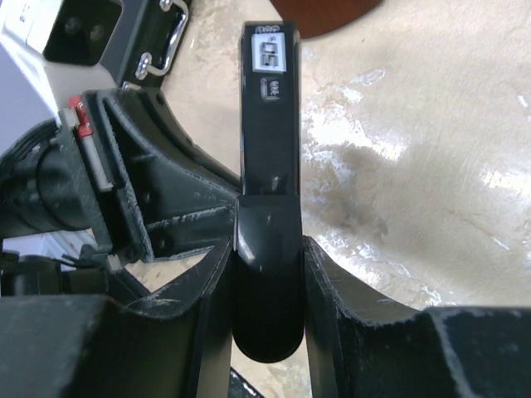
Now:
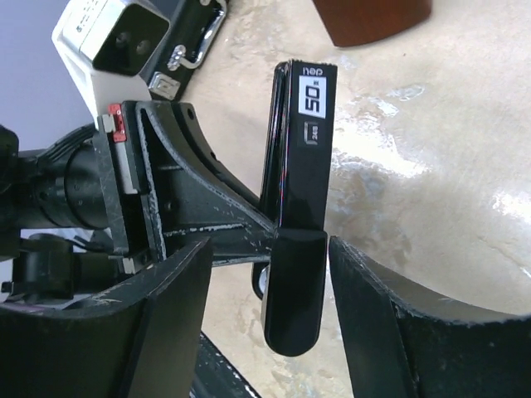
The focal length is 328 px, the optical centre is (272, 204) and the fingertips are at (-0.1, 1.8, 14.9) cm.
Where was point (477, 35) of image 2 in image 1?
[430, 14]
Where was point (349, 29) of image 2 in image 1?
[308, 21]
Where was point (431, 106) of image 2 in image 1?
[393, 88]
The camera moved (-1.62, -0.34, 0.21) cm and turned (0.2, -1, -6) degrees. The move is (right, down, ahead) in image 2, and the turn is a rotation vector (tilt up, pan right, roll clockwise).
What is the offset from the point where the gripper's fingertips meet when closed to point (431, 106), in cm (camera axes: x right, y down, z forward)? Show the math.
In image 1: (393, 88)
Lens distortion: small, but the shift is too small to rely on once the turn is undone
Depth: about 27.2 cm
Right of the camera: about 13.4 cm
Down from the camera: about -8.2 cm
Offset = (right, down, depth) - fingertips = (13.4, -8.2, 27.2) - (-0.1, 1.8, 14.9) = (13.5, -10.0, 12.3) cm
Between the fingers? no
